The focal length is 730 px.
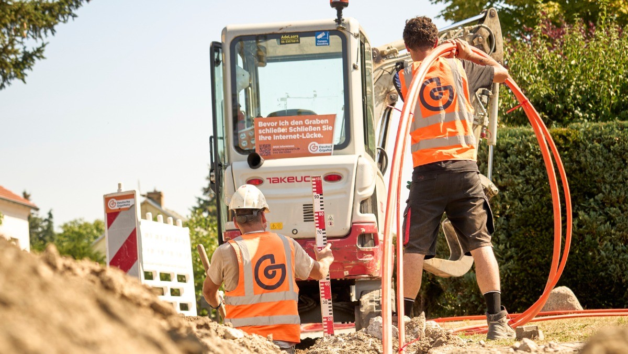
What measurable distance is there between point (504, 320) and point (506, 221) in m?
5.08

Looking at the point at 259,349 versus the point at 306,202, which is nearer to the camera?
the point at 259,349

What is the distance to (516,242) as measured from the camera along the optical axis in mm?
9828

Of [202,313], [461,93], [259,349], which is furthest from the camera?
[202,313]

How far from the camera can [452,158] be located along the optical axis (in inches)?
202

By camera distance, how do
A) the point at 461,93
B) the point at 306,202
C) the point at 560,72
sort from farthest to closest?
the point at 560,72, the point at 306,202, the point at 461,93

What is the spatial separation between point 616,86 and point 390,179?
8925 mm

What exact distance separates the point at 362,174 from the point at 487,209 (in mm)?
1936

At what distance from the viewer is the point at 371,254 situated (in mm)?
6984

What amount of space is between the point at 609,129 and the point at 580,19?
685 centimetres

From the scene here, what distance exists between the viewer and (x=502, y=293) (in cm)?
999

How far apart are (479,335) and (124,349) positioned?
410 cm

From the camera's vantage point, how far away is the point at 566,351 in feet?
11.9

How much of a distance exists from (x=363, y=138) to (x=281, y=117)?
2.75 feet

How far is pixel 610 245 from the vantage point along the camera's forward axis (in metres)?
9.36

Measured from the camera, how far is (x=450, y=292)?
407 inches

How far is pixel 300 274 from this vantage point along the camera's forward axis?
4.75m

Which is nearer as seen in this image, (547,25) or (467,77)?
(467,77)

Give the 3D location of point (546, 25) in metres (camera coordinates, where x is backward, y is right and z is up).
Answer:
(-15.43, 4.88, 3.17)

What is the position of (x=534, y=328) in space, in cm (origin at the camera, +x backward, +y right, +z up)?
(-492, 148, -102)

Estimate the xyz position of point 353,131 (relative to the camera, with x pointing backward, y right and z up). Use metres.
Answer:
(-7.07, 0.38, 0.44)

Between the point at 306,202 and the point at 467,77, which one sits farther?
the point at 306,202

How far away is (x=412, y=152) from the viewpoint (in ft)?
17.4
